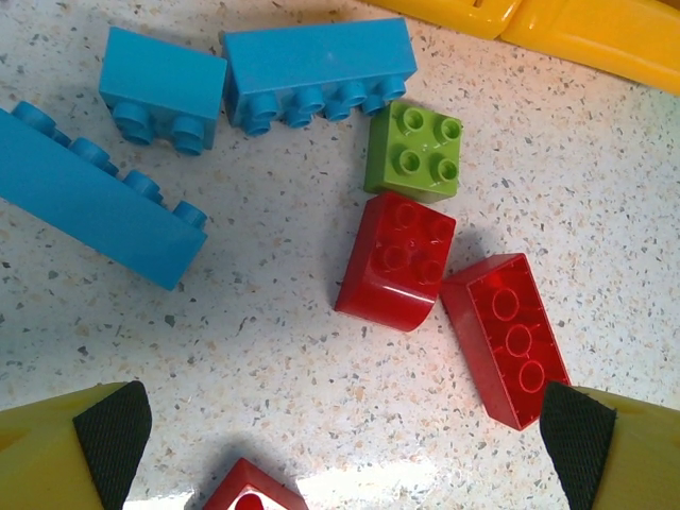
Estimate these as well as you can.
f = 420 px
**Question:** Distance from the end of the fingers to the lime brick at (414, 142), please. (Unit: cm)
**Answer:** approx. 10.3 cm

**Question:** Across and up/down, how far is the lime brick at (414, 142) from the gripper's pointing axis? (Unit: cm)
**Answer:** 2.5 cm to the right, then 3.9 cm up

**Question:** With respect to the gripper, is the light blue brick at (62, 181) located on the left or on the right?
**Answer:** left

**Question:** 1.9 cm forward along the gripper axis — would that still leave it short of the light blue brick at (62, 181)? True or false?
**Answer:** true

